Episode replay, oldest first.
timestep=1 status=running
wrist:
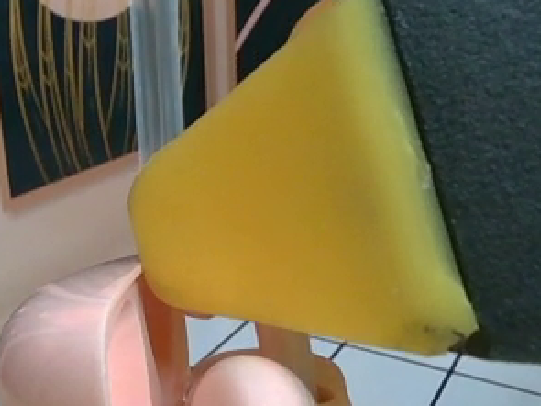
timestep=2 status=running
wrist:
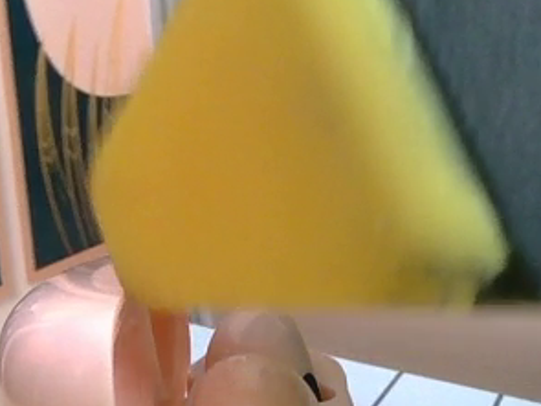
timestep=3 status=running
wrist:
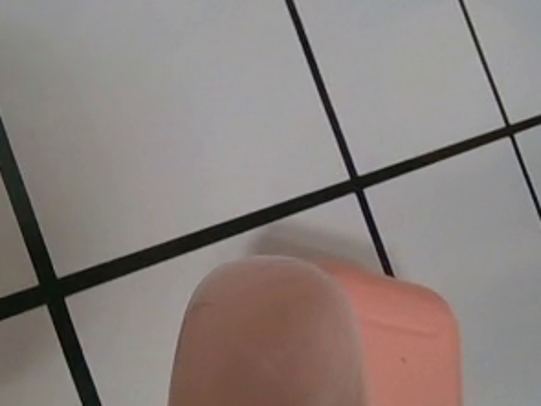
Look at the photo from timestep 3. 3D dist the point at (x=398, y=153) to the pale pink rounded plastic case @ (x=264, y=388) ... 16.7 centimeters
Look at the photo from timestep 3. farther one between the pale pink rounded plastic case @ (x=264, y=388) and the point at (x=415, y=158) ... the point at (x=415, y=158)
